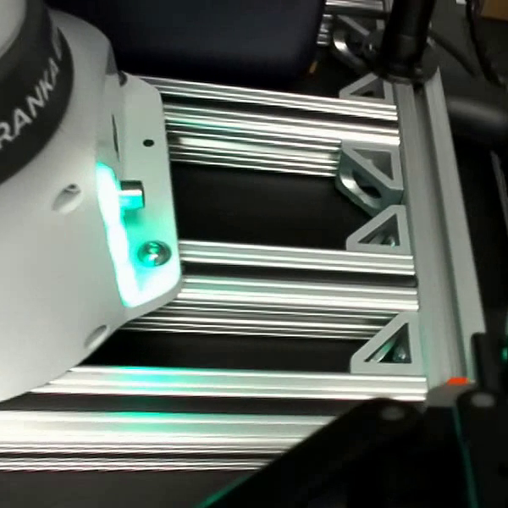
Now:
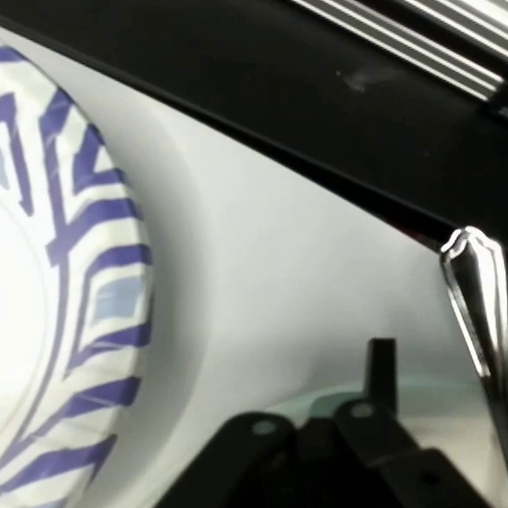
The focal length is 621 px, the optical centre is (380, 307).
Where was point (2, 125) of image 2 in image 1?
out of view
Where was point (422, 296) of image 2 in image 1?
out of view
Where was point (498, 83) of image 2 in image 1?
hidden
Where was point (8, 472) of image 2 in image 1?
out of view
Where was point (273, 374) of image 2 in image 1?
out of view
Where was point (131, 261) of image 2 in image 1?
out of view
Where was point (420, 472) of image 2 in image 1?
on the gripper
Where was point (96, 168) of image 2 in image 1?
out of view
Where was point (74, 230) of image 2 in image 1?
out of view
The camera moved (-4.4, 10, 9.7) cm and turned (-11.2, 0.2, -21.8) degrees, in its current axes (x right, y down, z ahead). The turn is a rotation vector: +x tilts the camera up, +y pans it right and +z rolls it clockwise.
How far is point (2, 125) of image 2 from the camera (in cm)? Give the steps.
Same point in image 1: out of view, so can't triangulate
Estimated depth ≈ 15.0 cm
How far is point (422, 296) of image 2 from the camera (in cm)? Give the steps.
Same point in image 1: out of view, so can't triangulate
Estimated depth ≈ 21.0 cm
